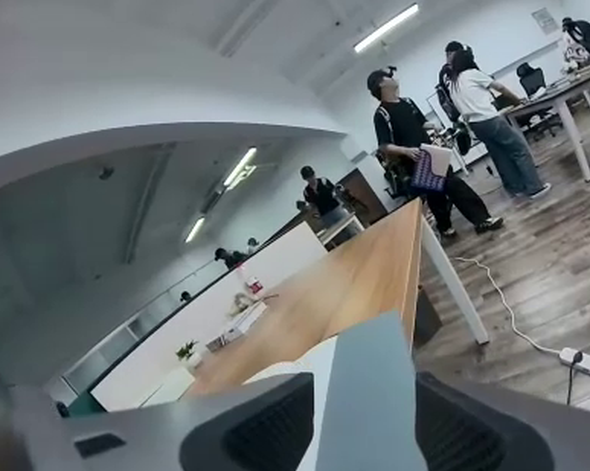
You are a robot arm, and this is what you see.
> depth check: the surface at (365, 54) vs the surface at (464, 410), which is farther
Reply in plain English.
Of the surface at (365, 54) and the surface at (464, 410), the one sitting further away is the surface at (365, 54).
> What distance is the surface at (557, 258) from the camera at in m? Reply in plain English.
The estimated depth of the surface at (557, 258) from the camera is 0.73m.
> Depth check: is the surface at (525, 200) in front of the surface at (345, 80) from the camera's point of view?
yes
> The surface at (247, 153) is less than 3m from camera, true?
no
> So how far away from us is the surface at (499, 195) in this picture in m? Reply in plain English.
The depth of the surface at (499, 195) is 1.91m.
